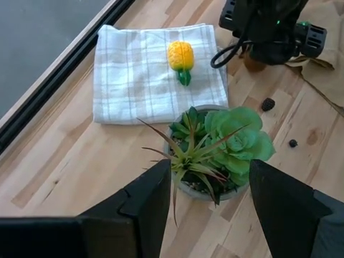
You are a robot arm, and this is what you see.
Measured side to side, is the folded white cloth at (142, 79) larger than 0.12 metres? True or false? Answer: true
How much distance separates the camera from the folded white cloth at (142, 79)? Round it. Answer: 0.44 metres
